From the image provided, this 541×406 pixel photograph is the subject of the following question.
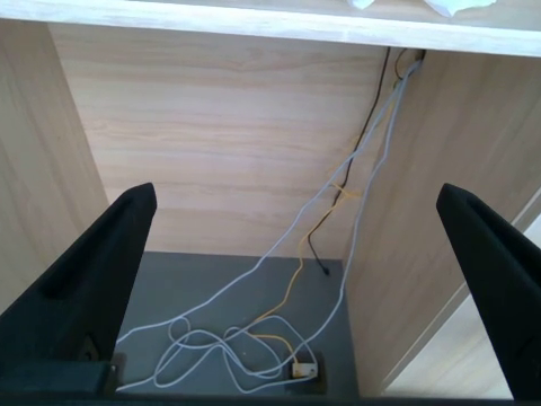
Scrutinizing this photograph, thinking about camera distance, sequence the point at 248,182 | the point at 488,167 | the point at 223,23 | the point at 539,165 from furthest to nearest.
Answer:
the point at 248,182, the point at 488,167, the point at 539,165, the point at 223,23

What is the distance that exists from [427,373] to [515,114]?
0.568 m

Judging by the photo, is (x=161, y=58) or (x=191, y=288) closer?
(x=161, y=58)

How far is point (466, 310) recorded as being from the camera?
590mm

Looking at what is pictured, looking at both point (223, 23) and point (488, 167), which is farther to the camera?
point (488, 167)

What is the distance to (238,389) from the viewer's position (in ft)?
3.410

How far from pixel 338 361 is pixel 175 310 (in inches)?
20.39

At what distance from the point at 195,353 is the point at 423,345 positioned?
66.0 centimetres

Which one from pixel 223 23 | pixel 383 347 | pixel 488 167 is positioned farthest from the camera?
pixel 383 347

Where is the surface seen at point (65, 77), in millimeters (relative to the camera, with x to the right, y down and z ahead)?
(-460, -283, 855)

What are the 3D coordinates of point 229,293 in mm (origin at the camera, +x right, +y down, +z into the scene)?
(-132, 294, 1215)

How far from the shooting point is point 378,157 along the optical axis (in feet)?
3.242

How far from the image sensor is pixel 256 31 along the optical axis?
0.257m

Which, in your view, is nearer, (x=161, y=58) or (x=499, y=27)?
(x=499, y=27)

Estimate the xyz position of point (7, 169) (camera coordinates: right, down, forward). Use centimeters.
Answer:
(-47.9, -6.0, 68.9)

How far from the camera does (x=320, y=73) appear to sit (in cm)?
84.3

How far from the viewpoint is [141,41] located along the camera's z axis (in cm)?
80.0

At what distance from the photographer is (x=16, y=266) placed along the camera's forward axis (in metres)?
0.737

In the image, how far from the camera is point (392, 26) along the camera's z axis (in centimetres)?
24.8

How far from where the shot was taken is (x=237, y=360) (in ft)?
3.543

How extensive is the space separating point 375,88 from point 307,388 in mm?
822

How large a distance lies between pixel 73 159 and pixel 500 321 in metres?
0.980

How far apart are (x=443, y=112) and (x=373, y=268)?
0.464 m
